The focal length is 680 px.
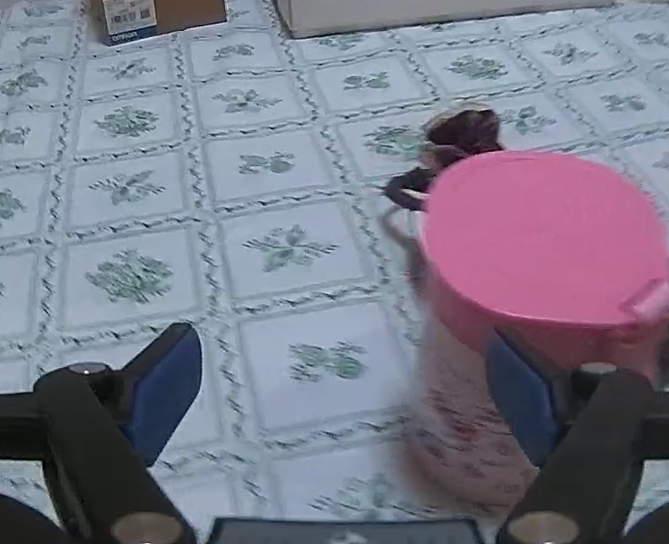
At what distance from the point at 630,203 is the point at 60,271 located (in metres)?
0.320

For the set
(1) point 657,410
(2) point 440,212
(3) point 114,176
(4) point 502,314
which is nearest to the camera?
(1) point 657,410

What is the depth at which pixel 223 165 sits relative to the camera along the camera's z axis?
1.520 feet

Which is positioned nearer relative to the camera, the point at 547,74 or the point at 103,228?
the point at 103,228

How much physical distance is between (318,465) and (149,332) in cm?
12.1

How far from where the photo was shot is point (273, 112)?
51.2 centimetres

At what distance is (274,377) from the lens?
1.121 feet

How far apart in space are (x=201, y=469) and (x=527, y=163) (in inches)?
7.82

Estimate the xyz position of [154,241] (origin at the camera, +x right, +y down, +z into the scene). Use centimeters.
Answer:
(-11.1, -1.8, 41.1)

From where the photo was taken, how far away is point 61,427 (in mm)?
83

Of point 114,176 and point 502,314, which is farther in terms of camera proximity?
point 114,176

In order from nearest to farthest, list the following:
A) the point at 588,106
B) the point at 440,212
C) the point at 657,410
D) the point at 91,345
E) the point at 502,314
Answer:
1. the point at 657,410
2. the point at 502,314
3. the point at 440,212
4. the point at 91,345
5. the point at 588,106

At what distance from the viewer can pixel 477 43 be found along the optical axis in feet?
1.922

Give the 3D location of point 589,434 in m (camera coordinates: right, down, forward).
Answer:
(0.033, 0.022, 0.082)

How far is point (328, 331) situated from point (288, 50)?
320mm

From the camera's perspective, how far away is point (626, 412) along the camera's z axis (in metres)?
0.087

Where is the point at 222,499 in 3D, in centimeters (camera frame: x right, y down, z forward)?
(-5.0, 10.4, 29.3)

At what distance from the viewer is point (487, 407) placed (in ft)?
0.801

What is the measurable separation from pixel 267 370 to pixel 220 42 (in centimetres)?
36.9

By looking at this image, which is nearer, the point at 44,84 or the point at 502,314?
the point at 502,314

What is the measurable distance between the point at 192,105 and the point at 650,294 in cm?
40.7

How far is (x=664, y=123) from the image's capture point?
492mm

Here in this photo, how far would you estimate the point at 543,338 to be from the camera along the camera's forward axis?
20.7cm
